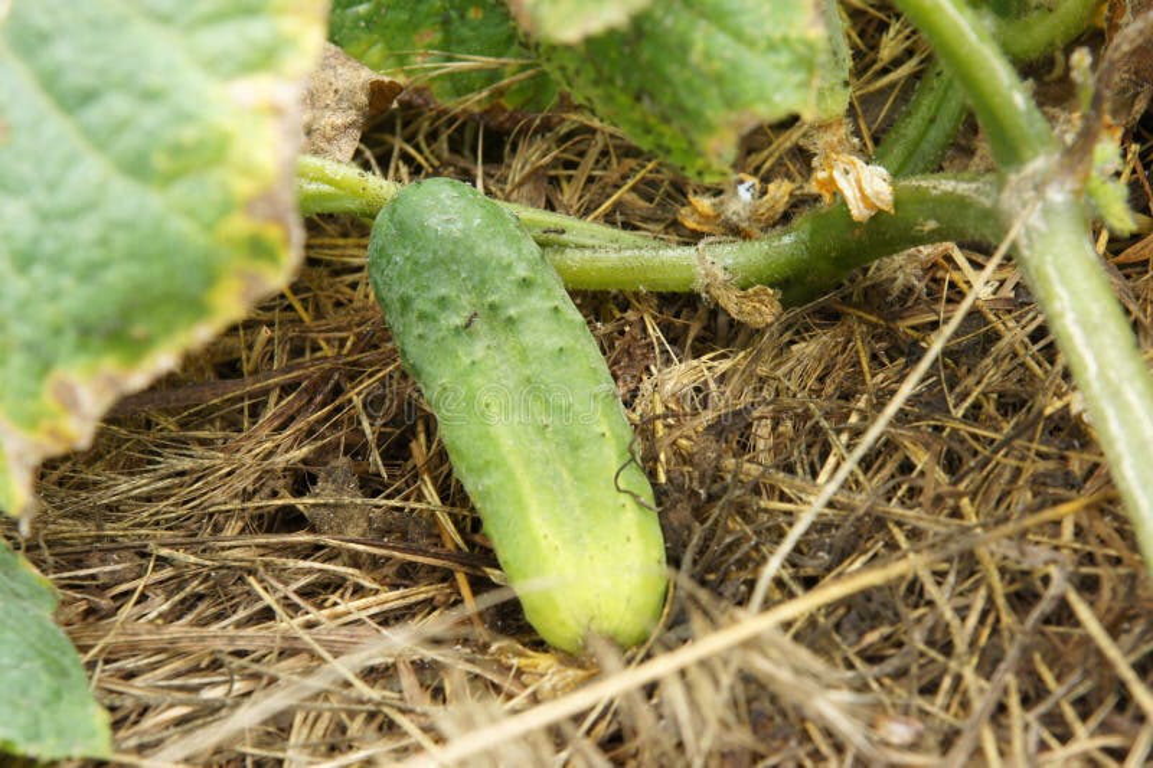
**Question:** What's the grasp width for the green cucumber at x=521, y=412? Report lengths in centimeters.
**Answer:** 3.5

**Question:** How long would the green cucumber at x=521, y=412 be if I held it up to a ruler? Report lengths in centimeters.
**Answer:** 10.0

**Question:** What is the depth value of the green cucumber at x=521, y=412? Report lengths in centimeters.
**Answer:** 32.8

